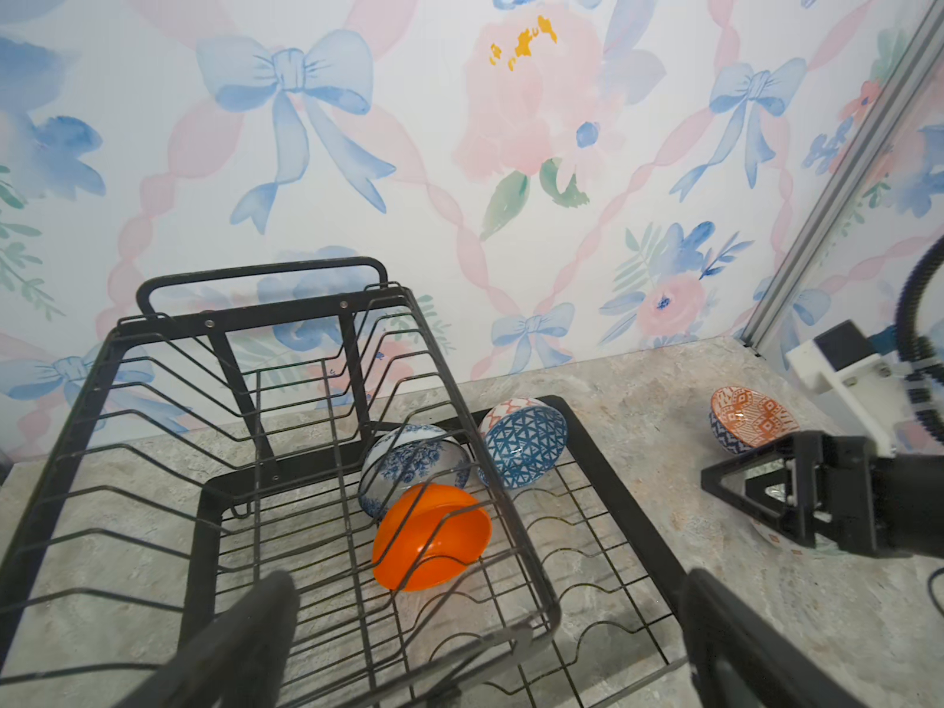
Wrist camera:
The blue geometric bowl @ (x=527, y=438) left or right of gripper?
Right.
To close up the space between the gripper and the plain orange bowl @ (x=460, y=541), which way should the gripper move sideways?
Left.
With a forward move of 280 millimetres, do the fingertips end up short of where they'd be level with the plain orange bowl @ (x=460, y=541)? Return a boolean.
False
